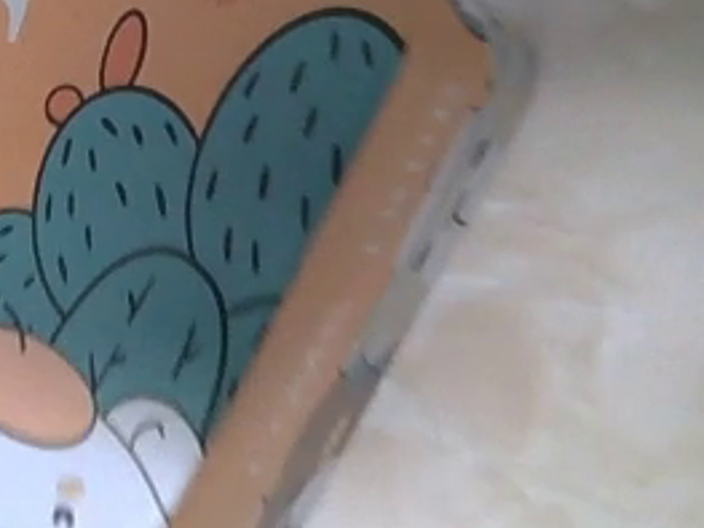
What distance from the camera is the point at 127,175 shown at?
11.8 centimetres

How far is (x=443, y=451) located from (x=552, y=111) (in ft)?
0.20

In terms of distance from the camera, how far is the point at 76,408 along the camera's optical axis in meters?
0.12

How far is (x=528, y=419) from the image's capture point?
178 millimetres

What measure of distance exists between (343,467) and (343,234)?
0.09 metres

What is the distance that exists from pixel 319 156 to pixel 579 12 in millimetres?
78

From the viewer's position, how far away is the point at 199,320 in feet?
0.38

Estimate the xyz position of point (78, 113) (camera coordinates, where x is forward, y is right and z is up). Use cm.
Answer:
(12.0, -3.2, 1.8)

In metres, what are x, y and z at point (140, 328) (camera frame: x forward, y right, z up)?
(0.119, -0.024, -0.007)

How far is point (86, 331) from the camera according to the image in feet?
0.40

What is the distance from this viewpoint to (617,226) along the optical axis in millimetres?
171

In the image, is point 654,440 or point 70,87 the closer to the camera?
point 70,87

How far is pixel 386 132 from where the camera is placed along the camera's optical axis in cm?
11.1

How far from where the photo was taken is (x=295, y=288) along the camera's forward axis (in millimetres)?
114

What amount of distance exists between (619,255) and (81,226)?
0.09m

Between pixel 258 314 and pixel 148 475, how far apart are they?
0.02 m

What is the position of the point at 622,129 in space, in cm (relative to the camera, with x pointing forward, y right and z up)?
(16.9, 4.2, 2.1)

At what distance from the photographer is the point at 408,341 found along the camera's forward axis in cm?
18.4

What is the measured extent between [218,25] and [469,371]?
0.287 feet
